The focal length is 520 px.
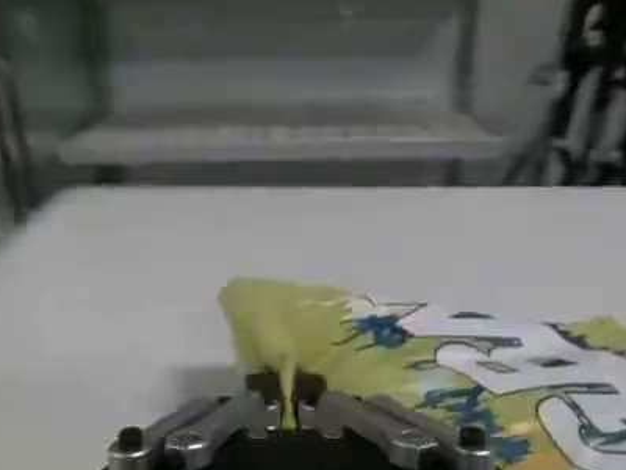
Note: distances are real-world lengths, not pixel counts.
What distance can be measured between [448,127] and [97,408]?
3.303 feet

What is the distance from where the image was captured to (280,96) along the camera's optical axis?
132.6 centimetres

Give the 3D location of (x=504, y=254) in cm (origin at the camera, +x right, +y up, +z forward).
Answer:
(16.0, -1.7, 45.7)

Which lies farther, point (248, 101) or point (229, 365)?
point (248, 101)

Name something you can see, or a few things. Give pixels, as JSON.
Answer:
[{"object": "yellow fabric", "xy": [287, 368]}]

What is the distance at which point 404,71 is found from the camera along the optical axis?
52.31 inches

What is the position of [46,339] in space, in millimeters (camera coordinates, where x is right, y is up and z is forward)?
(-177, -69, 322)

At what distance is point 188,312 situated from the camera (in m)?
0.358

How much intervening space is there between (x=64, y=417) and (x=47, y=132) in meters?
0.865

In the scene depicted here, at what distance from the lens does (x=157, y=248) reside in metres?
0.450

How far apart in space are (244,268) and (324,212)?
141 mm

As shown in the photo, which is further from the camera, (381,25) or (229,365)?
(381,25)

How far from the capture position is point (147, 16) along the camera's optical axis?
1.231 metres

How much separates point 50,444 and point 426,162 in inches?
48.55

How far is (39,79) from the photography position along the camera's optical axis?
37.01 inches

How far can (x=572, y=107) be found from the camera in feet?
4.095

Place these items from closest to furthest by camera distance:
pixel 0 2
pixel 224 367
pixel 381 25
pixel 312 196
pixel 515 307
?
pixel 224 367, pixel 515 307, pixel 312 196, pixel 0 2, pixel 381 25

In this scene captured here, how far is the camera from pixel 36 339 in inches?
12.66
